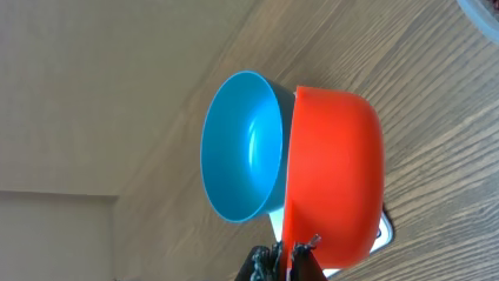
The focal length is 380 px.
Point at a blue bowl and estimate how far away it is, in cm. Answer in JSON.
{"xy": [248, 118], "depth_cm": 48.9}
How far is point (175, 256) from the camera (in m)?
0.728
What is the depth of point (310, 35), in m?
0.509
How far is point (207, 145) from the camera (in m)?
0.483
